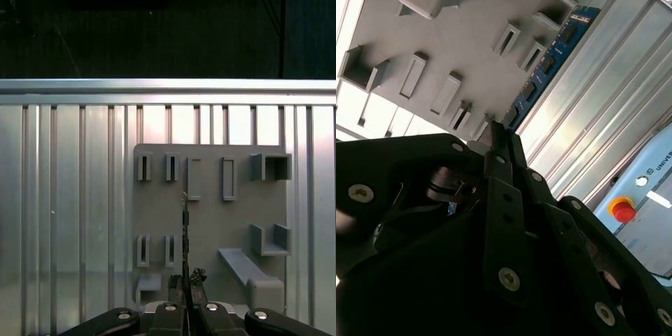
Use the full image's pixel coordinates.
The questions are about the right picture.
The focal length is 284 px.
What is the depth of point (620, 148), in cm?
40.5
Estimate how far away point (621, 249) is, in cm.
10.8
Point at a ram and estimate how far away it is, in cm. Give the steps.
Location: (553, 58)
Endpoints: (506, 124), (589, 7)
Size in pixels = √((589 − 506)² + (124 − 7)²) = 143 px
Real size ≈ 7.4 cm
Depth = focal length × real size / size in pixels = 284 × 7.4 / 143 = 14.7 cm
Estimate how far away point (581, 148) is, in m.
0.406
